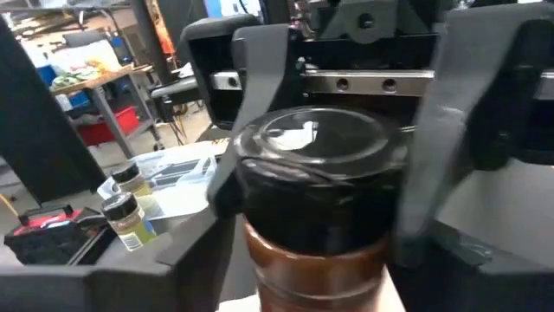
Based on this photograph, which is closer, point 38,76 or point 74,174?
point 38,76

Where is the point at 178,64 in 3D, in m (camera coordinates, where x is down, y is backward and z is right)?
(-0.343, -1.020, -0.368)

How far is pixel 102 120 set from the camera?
272.1cm

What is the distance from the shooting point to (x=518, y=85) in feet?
0.288

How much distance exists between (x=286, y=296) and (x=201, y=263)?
2.5 cm

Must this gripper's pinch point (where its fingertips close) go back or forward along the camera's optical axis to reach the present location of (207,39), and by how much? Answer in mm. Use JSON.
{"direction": "forward", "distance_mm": 42}

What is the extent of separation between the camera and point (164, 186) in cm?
62.2

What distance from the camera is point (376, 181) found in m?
0.061

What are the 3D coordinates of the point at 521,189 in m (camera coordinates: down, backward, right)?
(0.041, -0.367, 0.321)

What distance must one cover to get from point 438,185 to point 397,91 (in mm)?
66

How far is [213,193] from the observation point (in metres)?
0.081

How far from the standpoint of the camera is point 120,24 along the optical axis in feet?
15.480

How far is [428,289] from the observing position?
72 mm

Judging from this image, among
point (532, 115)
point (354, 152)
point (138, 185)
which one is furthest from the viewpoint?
point (138, 185)

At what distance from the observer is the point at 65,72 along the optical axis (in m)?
2.478

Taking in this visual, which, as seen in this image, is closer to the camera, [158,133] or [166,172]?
[166,172]

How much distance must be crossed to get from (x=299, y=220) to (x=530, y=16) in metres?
0.086

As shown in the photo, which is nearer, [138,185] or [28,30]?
[138,185]

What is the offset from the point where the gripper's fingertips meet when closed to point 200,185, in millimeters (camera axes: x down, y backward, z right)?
(32, -414, -158)

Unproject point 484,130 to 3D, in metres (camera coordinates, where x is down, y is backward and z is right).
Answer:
(-0.010, -0.100, 0.074)

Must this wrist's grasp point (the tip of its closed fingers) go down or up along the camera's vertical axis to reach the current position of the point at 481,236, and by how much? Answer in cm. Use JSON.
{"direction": "down", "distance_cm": 7.0}

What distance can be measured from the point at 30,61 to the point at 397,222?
2.772 metres

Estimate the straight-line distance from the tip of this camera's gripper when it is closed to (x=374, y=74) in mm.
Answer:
65

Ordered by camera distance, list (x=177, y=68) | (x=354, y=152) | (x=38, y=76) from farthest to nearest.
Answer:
1. (x=38, y=76)
2. (x=177, y=68)
3. (x=354, y=152)

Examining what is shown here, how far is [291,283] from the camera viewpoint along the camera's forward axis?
74 millimetres

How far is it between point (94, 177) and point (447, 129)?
9.779ft

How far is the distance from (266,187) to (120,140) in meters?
3.057
